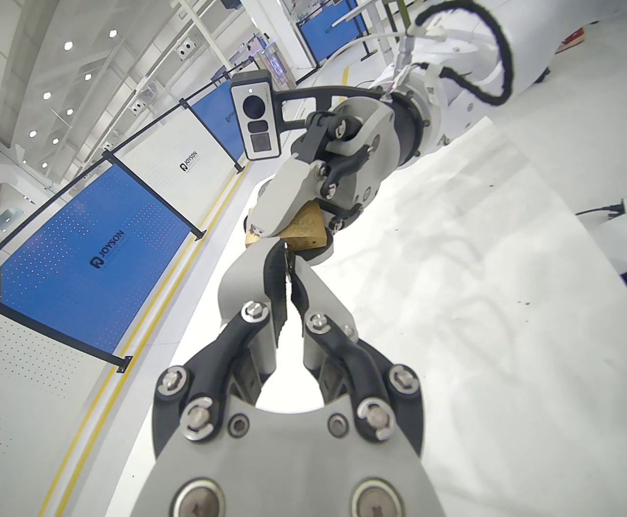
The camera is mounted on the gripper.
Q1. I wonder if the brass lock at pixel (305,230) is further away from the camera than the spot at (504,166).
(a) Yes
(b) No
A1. (b)

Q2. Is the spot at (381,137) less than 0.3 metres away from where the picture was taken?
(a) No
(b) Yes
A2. (b)

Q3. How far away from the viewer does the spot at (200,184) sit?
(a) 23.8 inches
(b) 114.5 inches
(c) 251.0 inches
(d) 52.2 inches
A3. (b)

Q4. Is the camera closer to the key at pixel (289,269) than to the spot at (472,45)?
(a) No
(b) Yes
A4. (b)

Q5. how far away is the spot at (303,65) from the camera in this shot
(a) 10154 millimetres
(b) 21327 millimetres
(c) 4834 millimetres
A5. (c)

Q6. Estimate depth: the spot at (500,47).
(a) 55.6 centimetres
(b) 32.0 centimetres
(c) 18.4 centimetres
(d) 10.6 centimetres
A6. (d)

